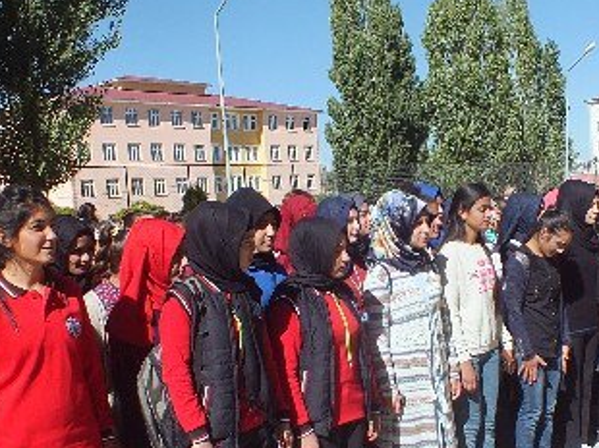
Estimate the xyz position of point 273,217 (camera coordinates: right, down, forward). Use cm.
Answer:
(-12, -3, 388)

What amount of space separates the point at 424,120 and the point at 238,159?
39543 mm

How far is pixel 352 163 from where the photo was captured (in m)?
33.5

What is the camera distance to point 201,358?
3385mm

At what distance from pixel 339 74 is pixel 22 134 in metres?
16.6

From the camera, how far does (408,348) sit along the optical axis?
434 centimetres

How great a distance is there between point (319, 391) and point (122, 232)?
2.81 metres

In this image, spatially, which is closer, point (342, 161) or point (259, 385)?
point (259, 385)

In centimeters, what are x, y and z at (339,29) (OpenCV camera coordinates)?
(167, -789, 3369)

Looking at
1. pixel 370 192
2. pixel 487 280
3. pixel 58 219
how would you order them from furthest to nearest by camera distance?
pixel 370 192
pixel 487 280
pixel 58 219

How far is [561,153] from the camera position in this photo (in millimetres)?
32444

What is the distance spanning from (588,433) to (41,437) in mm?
4060

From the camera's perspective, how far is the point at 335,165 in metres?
33.8

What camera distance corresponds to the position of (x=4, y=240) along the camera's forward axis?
312 centimetres

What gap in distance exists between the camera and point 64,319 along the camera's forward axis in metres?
3.19

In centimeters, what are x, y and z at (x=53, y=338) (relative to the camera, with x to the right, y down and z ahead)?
(-90, 43, 313)

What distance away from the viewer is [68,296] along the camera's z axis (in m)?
3.30

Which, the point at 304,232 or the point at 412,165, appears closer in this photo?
the point at 304,232

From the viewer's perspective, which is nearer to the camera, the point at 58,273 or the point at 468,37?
the point at 58,273

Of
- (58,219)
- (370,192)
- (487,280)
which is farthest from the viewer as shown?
(370,192)

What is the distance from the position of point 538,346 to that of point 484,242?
0.73 metres

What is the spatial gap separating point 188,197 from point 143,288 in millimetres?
8831

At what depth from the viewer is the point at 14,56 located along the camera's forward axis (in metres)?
18.6
